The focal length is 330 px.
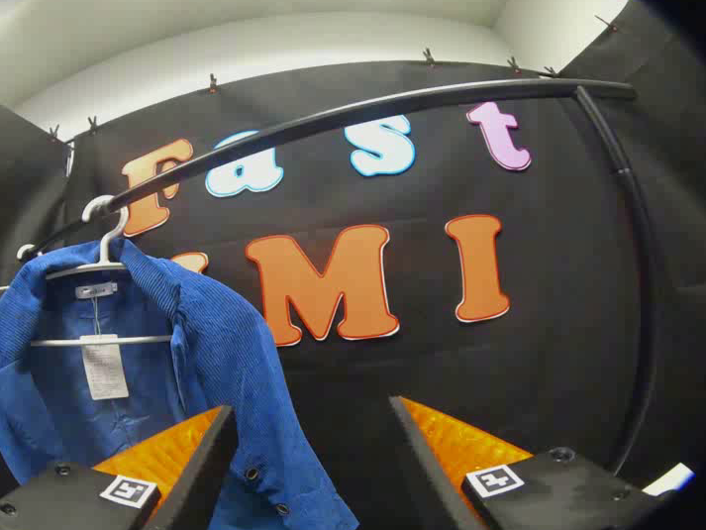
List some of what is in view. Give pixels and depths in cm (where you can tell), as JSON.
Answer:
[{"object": "black upright post", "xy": [648, 303]}, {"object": "rail", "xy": [359, 115], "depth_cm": 22.8}]

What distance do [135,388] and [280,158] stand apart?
2.555ft

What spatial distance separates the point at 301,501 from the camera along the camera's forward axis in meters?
0.316

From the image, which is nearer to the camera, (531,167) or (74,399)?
(74,399)

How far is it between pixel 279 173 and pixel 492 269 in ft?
2.213

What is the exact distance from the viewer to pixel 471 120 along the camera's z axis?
91.4cm

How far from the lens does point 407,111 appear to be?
0.222m

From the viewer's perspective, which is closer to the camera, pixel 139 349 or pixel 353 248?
pixel 139 349

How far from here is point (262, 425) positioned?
1.167 feet

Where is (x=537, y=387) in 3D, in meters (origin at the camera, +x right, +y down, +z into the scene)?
(0.587, 0.415, 0.799)

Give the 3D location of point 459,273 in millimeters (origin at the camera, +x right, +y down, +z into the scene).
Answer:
(294, 26, 839)

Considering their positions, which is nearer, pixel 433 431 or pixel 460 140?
pixel 433 431

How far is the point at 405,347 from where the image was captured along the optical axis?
811mm

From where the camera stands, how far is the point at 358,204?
85.3 cm

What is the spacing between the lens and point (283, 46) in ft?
3.420

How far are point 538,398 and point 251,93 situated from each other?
1466 mm

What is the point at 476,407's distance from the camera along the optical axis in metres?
0.789

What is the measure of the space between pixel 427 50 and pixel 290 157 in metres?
0.916
